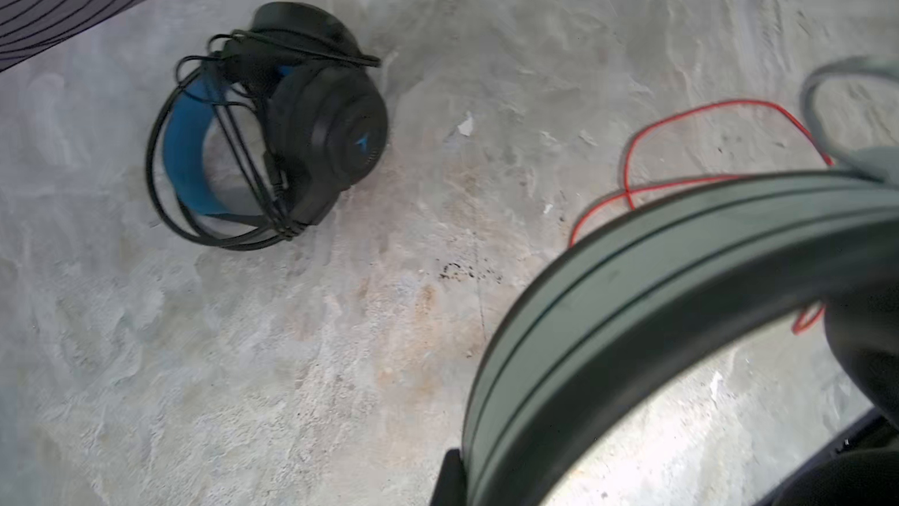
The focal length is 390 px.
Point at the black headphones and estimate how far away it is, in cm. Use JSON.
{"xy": [292, 66], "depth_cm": 31.3}
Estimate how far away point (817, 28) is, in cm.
41.4
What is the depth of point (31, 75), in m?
0.410
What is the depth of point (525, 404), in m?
0.063
